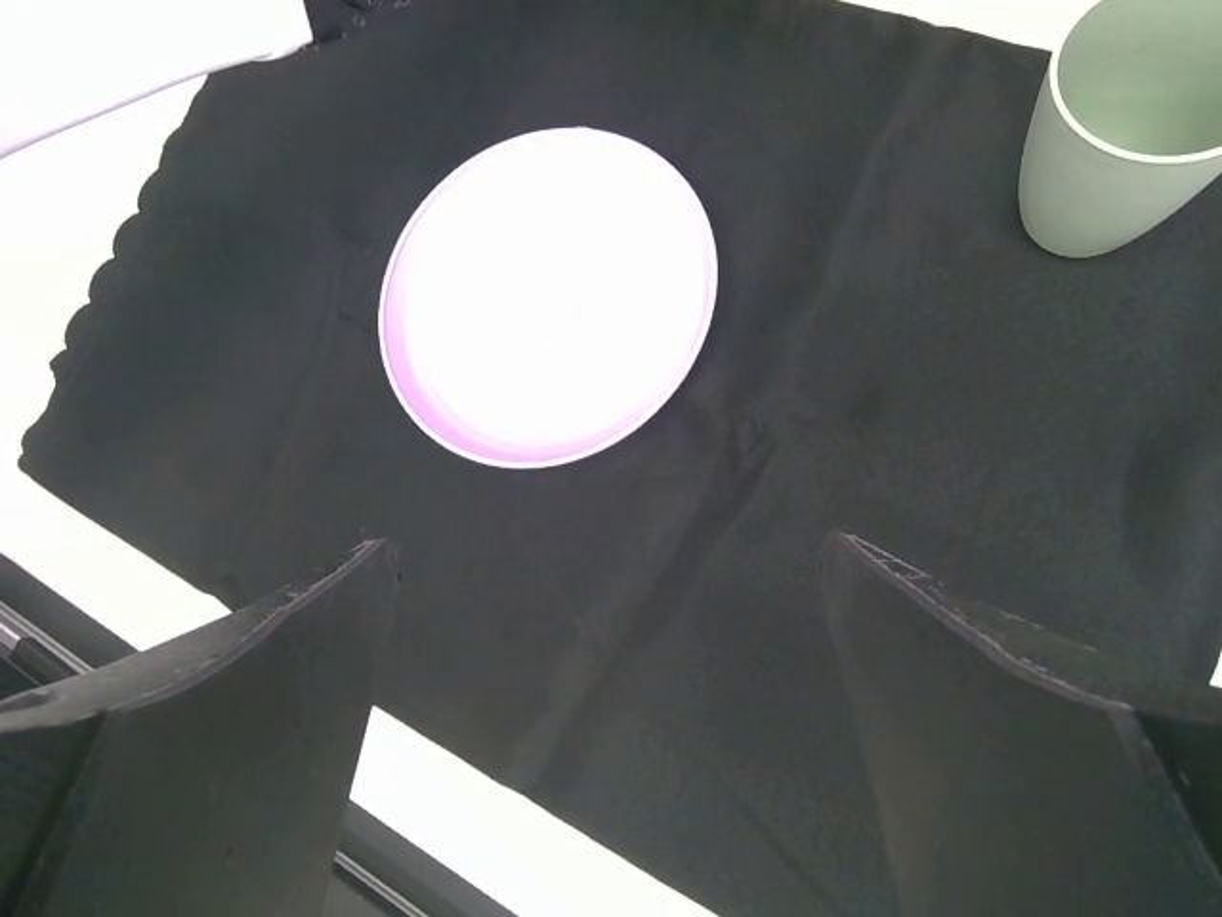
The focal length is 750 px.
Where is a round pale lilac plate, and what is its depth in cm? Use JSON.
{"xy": [548, 287], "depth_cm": 43.1}
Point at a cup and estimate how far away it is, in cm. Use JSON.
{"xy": [1127, 123], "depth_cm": 33.9}
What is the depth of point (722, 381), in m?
0.393
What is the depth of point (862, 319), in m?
0.379
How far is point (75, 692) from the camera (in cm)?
7.7
